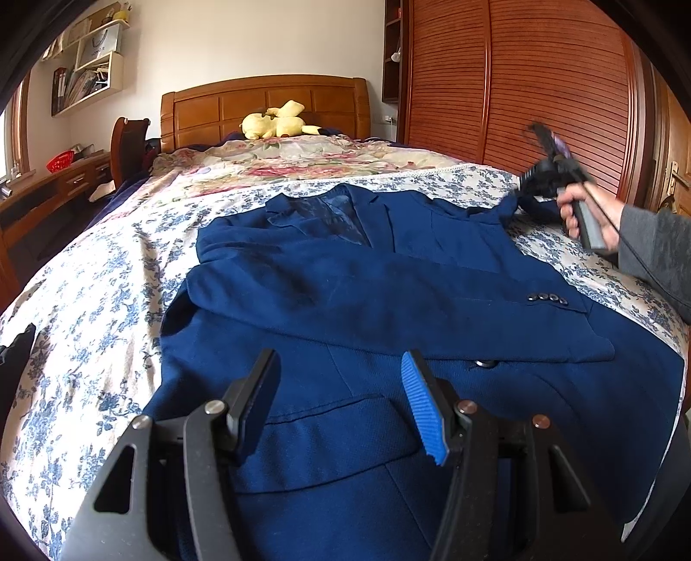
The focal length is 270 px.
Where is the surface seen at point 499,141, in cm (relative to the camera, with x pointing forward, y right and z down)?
(88.2, 68.1, -63.3)

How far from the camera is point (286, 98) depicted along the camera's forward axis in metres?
1.448

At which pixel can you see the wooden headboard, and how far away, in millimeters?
(242, 95), 1338 millimeters

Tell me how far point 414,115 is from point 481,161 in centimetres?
65.0

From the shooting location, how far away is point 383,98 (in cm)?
172.2

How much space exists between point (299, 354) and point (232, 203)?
0.466 metres

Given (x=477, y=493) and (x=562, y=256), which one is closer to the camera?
(x=477, y=493)

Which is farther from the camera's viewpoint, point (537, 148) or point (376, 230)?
point (537, 148)

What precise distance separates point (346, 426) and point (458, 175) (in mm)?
817

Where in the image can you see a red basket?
[58,162]

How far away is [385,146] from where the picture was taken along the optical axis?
4.408ft

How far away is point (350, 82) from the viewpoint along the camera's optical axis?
1.547 meters

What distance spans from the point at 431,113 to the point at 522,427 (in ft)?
5.399

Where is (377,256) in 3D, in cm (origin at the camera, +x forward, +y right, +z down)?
(32.5, 4.3, -3.6)

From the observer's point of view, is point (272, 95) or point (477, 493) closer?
point (477, 493)

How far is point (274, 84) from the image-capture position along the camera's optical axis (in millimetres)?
1382

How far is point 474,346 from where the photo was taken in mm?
198

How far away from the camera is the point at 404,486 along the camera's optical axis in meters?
0.099

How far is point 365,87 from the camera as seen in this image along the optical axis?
5.248 ft
